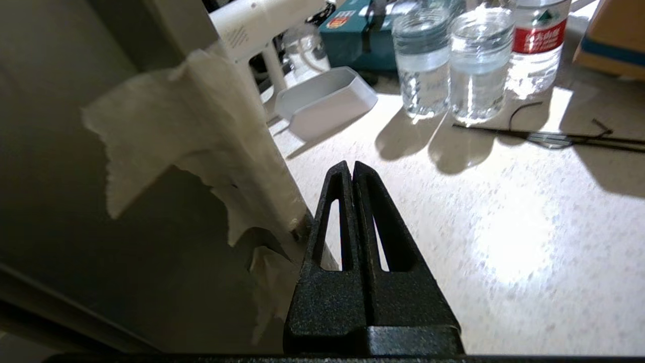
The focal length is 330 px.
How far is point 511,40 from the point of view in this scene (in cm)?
38.7

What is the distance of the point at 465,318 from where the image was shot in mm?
279

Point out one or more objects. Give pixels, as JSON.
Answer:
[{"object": "water bottle", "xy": [536, 45]}, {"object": "white tray", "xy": [324, 100]}]

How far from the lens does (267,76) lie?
0.606 m

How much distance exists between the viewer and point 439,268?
0.317m

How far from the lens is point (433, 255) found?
329 mm
